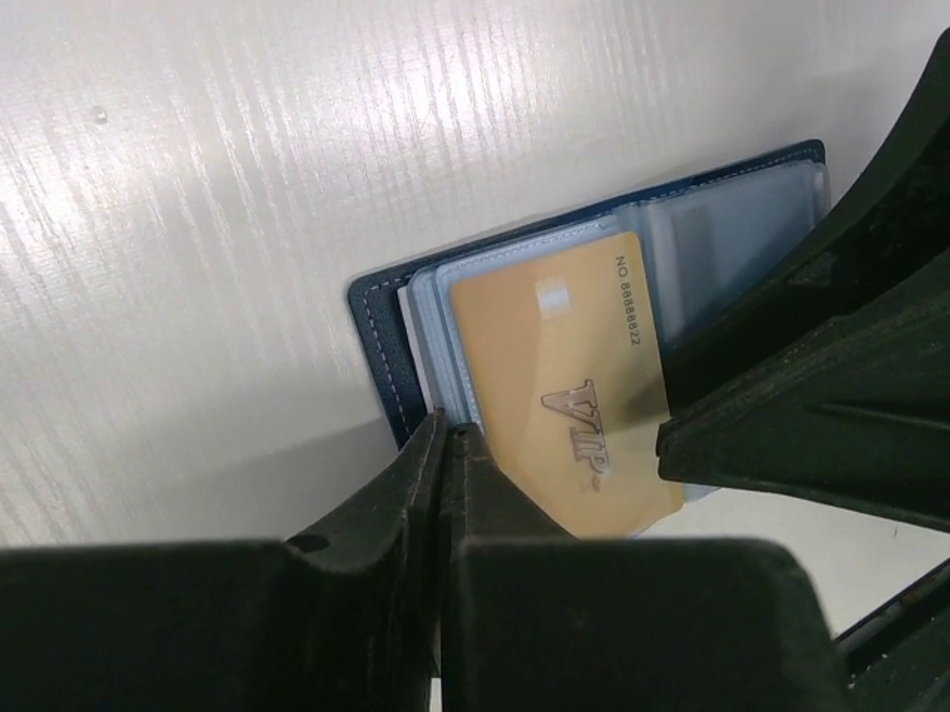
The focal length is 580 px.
In the photo, the tan-gold credit card is found to the right of the gripper.
